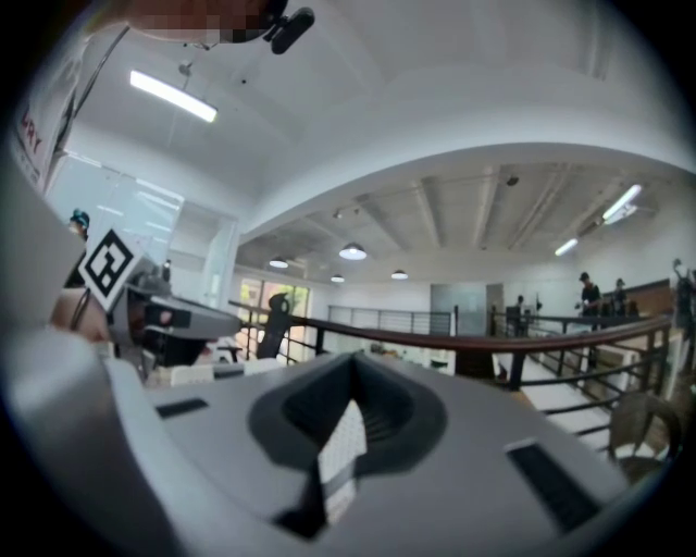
So how far away from us is the spot at (458, 342) in this picture (feet)? -> The picture puts the spot at (458, 342) at a depth of 2.4 feet.
quick check: the spot at (439, 193) or the spot at (249, 163) closer to cam? -> Between the spot at (439, 193) and the spot at (249, 163), the one closer to the camera is the spot at (249, 163).
Depth of the spot at (239, 197) minus depth of the spot at (346, 158) (feet)? -> Compared with the spot at (346, 158), the spot at (239, 197) is farther from the lens by 3.4 feet.
Estimate the true distance between the spot at (249, 163) and the spot at (238, 220). (in feet) -> The spot at (249, 163) and the spot at (238, 220) are 4.0 feet apart.
Tell me how far into the scene the spot at (264, 159) sits, measured from the camera. (in feet) -> The camera sees the spot at (264, 159) at a depth of 8.4 feet.
please estimate depth for the spot at (238, 220)
(in feet) -> The camera is separated from the spot at (238, 220) by 8.0 feet.
